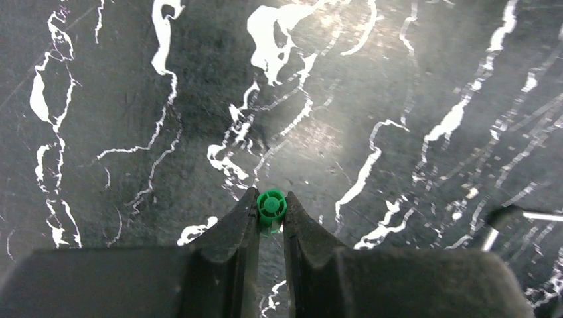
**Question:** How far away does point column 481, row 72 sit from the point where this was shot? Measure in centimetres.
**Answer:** 17.0 centimetres.

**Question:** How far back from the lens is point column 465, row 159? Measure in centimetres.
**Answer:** 19.9 centimetres.

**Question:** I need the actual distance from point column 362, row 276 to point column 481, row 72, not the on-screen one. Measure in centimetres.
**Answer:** 19.1 centimetres.

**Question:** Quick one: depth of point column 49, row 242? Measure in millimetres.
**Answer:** 204 millimetres.

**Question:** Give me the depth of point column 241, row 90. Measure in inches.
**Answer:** 6.4 inches.

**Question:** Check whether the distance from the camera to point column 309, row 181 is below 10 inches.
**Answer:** Yes.

